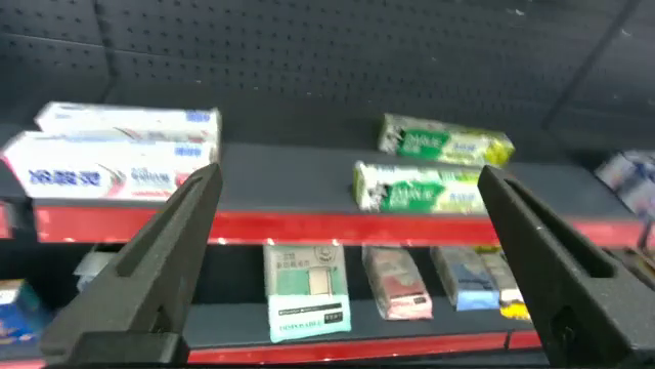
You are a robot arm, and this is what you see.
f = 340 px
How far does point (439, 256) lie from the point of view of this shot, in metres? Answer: Close to 0.921 m.
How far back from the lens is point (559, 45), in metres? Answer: 0.645 m or so.
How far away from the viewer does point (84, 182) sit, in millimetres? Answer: 359 mm from the camera.
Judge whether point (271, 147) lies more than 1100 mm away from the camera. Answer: no
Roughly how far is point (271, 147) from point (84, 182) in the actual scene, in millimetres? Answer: The distance is about 238 mm.
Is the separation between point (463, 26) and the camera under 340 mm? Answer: no
